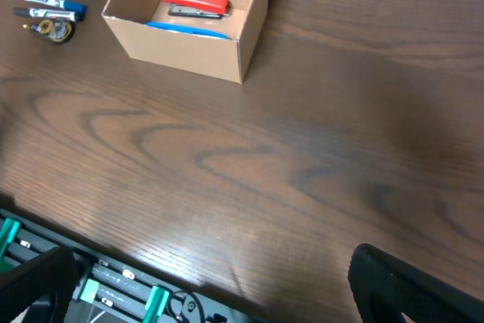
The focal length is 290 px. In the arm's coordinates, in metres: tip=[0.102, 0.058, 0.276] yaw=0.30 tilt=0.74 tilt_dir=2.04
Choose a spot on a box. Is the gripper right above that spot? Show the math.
Box: at (215, 57)
Where the gripper would land: (244, 255)
Offset right in the image ~ -0.030 m
Offset up in the image ~ 0.252 m
Image right, in the arm's axes = (cos(yaw), sin(yaw)) = (cos(0.30), sin(0.30)) = (0.955, 0.296)
Image up, in the arm's axes = (-sin(yaw), cos(yaw)) = (-0.296, 0.955)
Move = offset right * image right + offset up * image up = -0.030 * (0.955, 0.296) + 0.252 * (-0.296, 0.955) = (-0.103, 0.232) m
New position = tip + move = (0.102, 0.058) + (-0.103, 0.232) = (-0.001, 0.290) m
Distance to move = sqrt((-0.103)**2 + 0.232**2) = 0.254 m
Lined up (within 0.02 m)? 0.254 >= 0.02, so no
